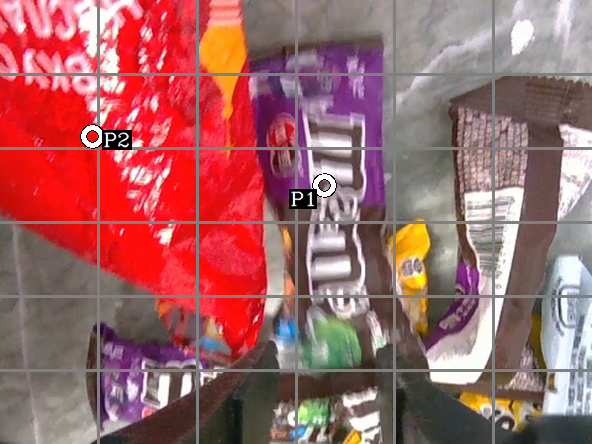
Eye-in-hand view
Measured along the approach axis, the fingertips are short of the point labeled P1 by 3 cm.
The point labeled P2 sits 9 cm from the gripper's fingertips.
